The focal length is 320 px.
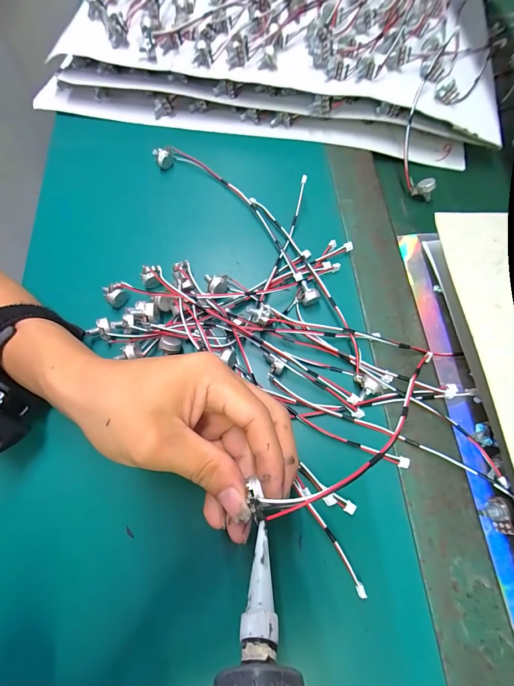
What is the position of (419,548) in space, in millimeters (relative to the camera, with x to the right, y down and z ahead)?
(111, 140, 217)

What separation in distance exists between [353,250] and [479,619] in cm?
28.4

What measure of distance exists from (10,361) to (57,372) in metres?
0.050

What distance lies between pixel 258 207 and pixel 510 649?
1.235 ft

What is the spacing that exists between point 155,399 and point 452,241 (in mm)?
269

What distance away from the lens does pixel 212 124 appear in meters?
0.370

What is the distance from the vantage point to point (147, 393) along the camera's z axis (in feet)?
0.520

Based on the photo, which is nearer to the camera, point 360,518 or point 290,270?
point 360,518

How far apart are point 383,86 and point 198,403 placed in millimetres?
376

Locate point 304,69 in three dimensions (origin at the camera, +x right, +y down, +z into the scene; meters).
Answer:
(0.049, -0.285, 0.331)

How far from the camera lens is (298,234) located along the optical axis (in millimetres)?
302

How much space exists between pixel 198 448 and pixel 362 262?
0.229 m

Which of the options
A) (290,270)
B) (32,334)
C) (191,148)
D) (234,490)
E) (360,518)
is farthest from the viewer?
(191,148)

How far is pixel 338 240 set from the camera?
11.71 inches

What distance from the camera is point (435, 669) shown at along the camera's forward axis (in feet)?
0.637

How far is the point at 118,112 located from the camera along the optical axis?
381 mm

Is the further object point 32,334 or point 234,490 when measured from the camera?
point 32,334

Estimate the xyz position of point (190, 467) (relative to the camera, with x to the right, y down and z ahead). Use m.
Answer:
(-0.032, 0.060, 0.154)

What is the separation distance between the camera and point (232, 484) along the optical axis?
0.155m

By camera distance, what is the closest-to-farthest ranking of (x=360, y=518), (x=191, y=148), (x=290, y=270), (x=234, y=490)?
1. (x=234, y=490)
2. (x=360, y=518)
3. (x=290, y=270)
4. (x=191, y=148)

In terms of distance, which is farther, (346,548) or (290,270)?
(290,270)

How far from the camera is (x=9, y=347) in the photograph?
0.650 ft

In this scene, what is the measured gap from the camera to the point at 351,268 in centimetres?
29.5
